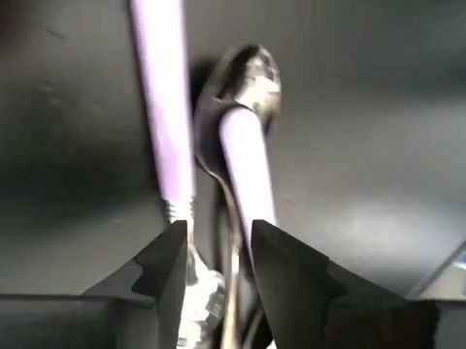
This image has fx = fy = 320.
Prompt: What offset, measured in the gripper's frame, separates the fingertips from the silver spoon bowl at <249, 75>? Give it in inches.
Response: 0.5 inches to the right, 2.0 inches up and 0.9 inches forward

